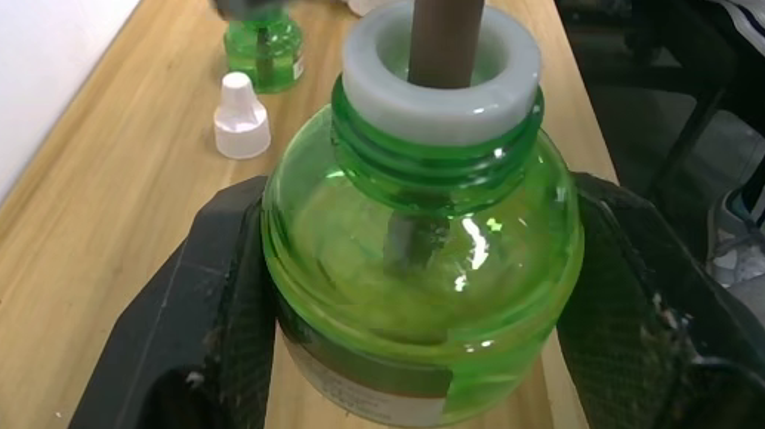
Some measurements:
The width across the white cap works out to 0.027m.
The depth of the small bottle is 0.066m.
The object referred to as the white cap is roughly 0.044m long.
